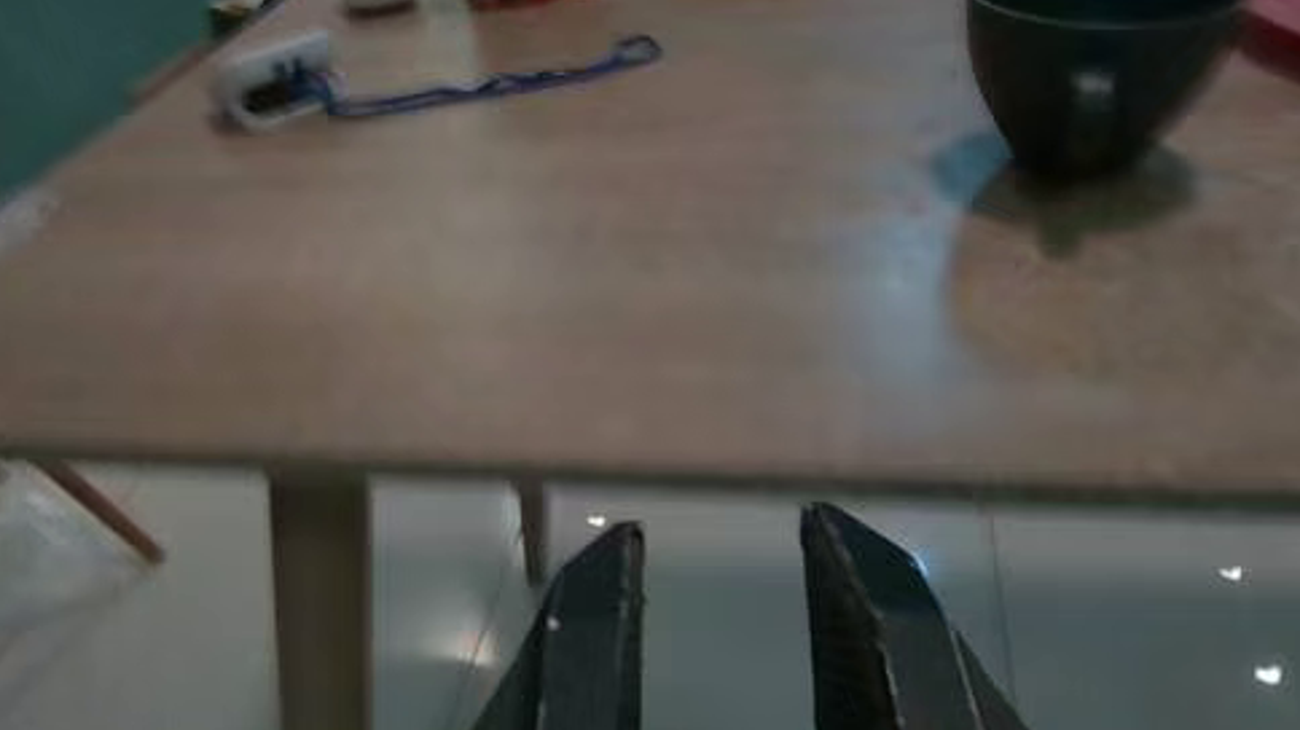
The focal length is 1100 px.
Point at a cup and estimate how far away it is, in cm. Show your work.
Position in the image: (1097, 46)
Edge pixels: (973, 65), (1215, 65)
Size in pixels = 1215 - 973 = 242 px
Actual size ≈ 8.3 cm
Depth = focal length * actual size / size in pixels = 1100 * 8.3 / 242 = 37.7 cm
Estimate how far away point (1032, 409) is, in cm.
30.7
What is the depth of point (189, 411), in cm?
34.5
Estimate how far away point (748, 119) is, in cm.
48.9
